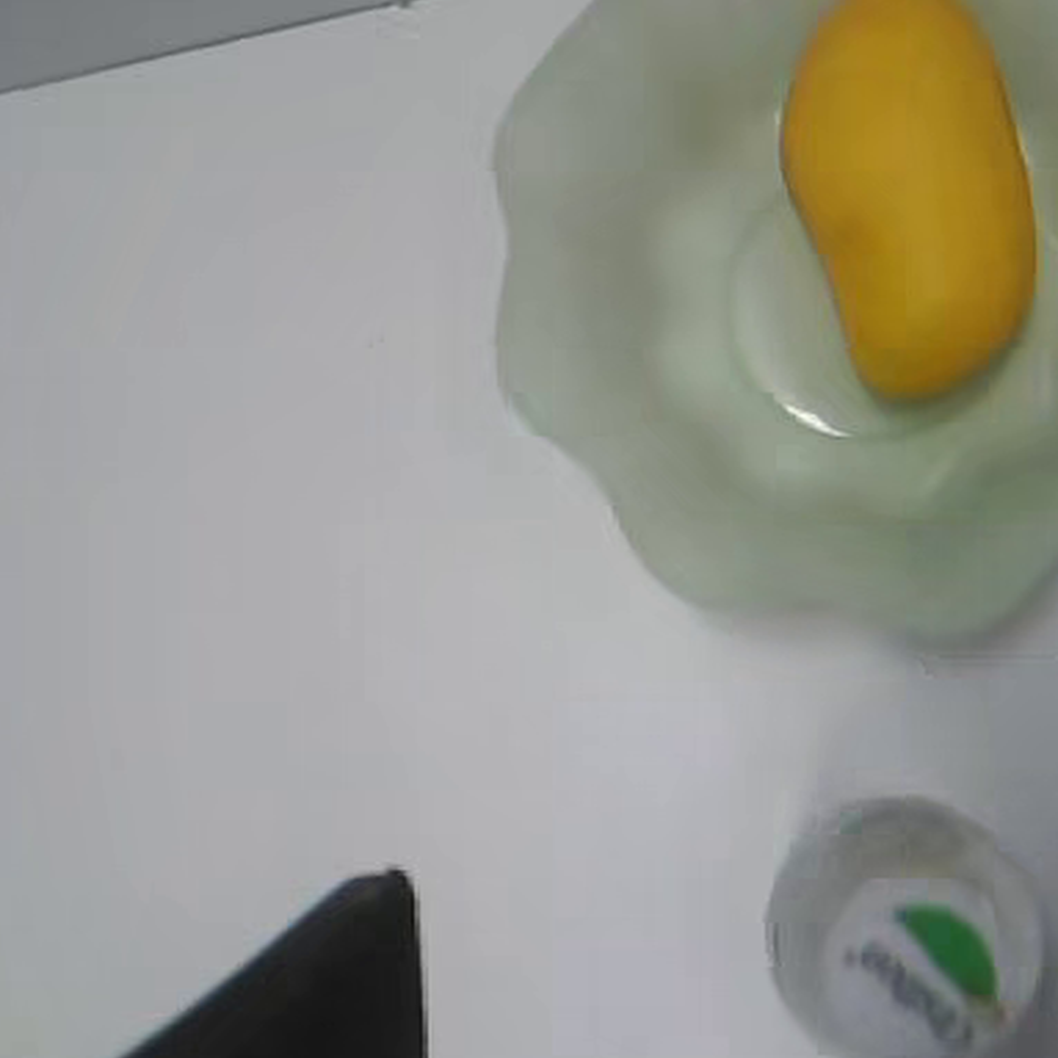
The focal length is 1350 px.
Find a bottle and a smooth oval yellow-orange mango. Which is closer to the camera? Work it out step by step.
Bottle: pixel (904, 926), depth ≈ 22.5 cm
Smooth oval yellow-orange mango: pixel (904, 161), depth ≈ 35.6 cm
Depths: 22.5 < 35.6
Closer to the camera: bottle
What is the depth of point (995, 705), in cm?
39.3
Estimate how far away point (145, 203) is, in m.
0.437
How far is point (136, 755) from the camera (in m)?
0.417
